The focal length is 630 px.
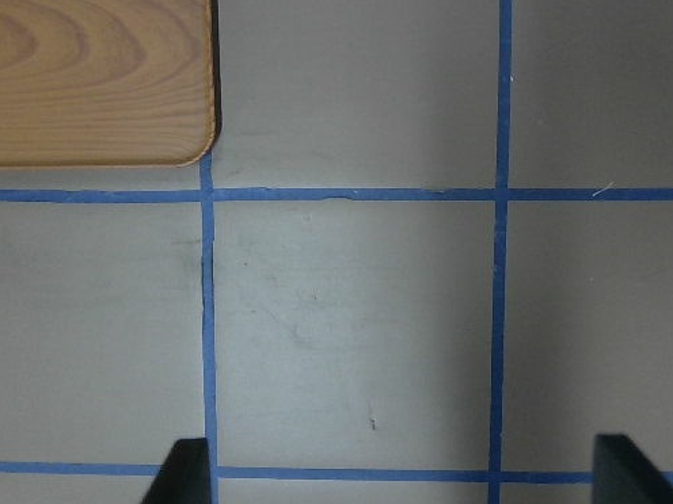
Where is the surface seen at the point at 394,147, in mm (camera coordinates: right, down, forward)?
(47, -85, 503)

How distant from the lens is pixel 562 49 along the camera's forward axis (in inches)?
19.08

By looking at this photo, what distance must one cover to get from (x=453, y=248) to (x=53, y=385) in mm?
359

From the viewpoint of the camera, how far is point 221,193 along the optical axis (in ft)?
1.694

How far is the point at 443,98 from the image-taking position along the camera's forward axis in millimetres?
495

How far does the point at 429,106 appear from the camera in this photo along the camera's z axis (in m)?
0.497

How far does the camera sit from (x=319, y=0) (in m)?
0.491

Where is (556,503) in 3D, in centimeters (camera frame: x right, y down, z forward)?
(18.6, 21.2, 53.5)

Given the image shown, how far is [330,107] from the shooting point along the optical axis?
1.646 feet

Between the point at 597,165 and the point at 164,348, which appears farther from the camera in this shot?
the point at 164,348

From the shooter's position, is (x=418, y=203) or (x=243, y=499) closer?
(x=418, y=203)

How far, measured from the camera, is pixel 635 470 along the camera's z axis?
127mm

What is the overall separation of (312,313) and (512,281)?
166mm

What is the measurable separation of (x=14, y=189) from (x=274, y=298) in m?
0.235

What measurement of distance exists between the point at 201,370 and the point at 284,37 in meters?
0.285

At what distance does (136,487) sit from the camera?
55.5cm

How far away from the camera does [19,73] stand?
20.08 inches

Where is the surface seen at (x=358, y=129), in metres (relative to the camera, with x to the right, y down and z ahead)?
(0.018, -0.099, 0.503)

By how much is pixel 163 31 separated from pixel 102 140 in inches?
3.98

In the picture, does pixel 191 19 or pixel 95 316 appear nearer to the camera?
pixel 191 19

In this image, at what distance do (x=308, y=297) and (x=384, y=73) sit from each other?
193 millimetres
